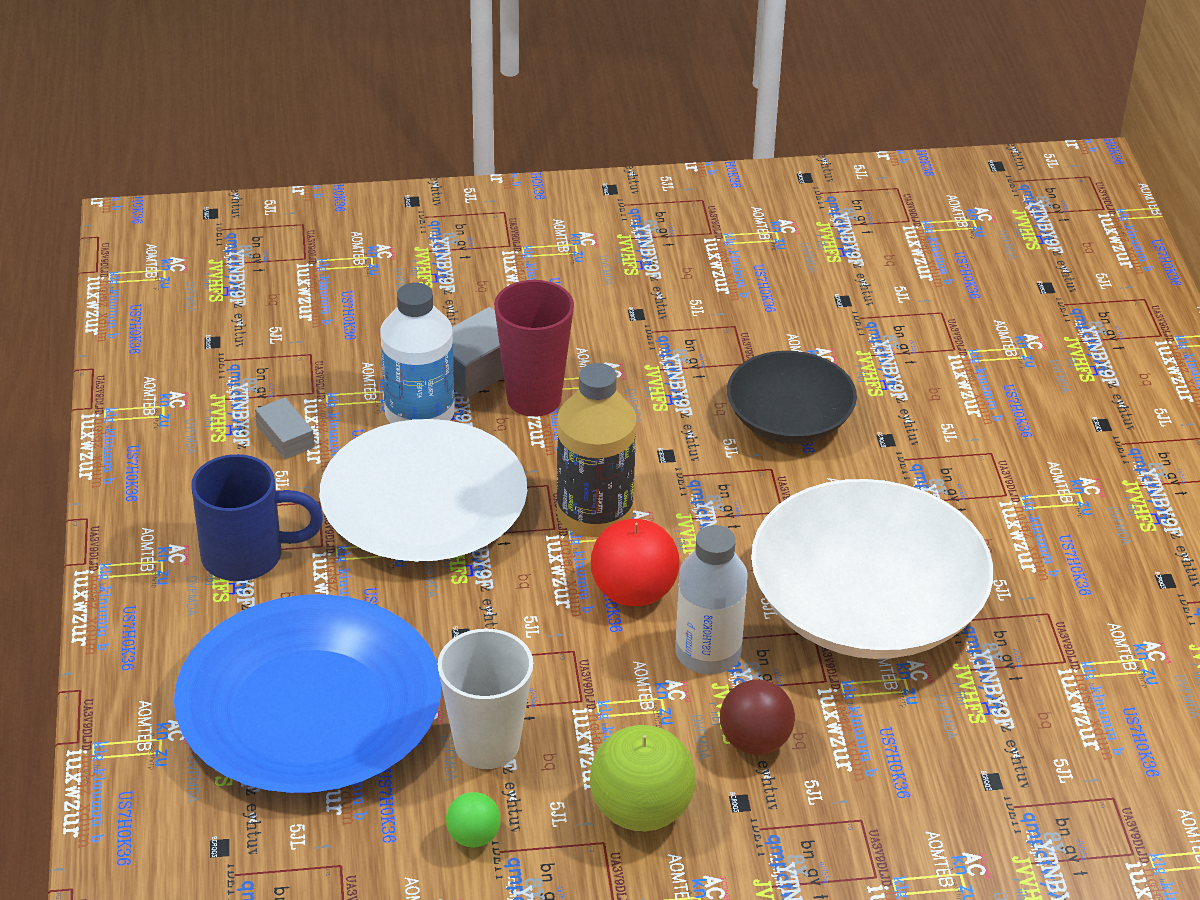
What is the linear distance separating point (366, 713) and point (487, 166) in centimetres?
159.9

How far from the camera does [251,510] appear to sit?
77.55 inches

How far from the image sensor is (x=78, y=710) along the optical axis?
1911 mm

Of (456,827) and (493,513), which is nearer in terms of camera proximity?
(456,827)

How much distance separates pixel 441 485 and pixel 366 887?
42.0 centimetres

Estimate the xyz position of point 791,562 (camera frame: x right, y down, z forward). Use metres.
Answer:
(0.155, 0.091, 2.020)

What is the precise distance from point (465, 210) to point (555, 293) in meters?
0.282

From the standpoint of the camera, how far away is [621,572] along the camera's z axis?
1.961 m

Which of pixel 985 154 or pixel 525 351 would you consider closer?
pixel 525 351

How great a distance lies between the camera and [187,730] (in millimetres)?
1870

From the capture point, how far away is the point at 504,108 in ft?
12.091

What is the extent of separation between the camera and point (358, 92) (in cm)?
371.0

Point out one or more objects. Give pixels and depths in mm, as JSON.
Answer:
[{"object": "plate", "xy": [423, 490], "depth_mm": 2093}]

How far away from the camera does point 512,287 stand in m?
2.135

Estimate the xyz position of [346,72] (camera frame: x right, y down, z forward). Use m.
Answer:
(-0.381, -0.568, 3.748)

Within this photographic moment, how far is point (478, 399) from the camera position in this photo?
218.6 cm

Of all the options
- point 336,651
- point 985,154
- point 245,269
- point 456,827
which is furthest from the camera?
point 985,154

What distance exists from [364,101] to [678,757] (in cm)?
207.0
